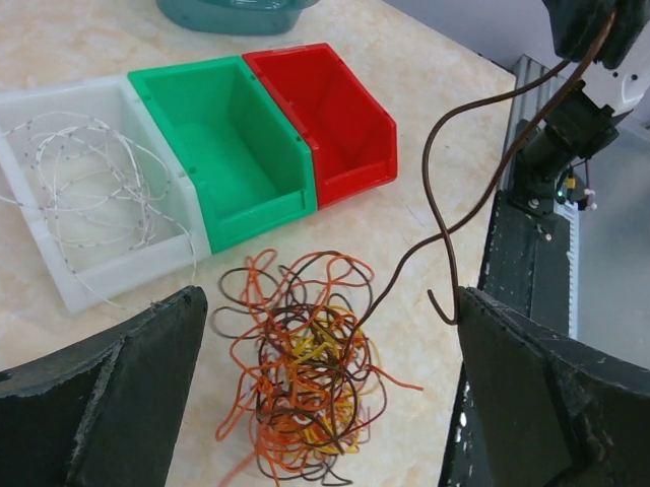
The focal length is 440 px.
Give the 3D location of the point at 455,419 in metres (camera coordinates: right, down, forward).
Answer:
(0.126, 0.170, 0.420)

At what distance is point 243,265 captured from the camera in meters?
0.431

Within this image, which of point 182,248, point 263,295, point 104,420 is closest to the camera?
point 104,420

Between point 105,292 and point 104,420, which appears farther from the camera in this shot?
point 105,292

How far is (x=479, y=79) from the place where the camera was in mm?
745

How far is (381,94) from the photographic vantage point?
638 mm

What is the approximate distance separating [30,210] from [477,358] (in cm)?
32.0

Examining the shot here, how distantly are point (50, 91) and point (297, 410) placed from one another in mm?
329

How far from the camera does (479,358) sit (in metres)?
0.126

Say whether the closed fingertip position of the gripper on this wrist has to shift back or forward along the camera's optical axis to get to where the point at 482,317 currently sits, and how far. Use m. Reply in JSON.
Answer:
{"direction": "back", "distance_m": 0.026}

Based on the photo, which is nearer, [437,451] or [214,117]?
[437,451]

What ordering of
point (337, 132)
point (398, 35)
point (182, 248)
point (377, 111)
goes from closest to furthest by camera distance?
point (182, 248)
point (377, 111)
point (337, 132)
point (398, 35)

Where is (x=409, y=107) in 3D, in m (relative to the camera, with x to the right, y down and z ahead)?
(0.125, -0.201, 0.644)

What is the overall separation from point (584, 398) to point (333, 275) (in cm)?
38.6

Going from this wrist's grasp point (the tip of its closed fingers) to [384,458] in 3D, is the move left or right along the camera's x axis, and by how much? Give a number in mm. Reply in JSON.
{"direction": "right", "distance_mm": 50}

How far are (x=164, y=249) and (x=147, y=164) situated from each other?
9.0cm

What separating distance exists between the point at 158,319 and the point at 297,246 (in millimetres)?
350

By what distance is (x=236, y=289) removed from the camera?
1.365 feet

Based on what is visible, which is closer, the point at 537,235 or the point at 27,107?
the point at 27,107

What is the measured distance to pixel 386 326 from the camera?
44.7cm

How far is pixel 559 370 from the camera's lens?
8.3 centimetres

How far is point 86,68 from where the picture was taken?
19.43 inches

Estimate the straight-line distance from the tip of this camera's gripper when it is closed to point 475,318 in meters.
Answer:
0.048

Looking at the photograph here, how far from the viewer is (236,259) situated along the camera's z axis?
1.419 ft

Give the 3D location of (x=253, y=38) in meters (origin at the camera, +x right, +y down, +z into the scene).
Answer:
(-0.100, -0.287, 0.611)

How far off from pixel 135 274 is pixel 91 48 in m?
0.320

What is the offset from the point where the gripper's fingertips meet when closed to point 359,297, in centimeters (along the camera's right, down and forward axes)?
(3.4, 3.7, 30.4)
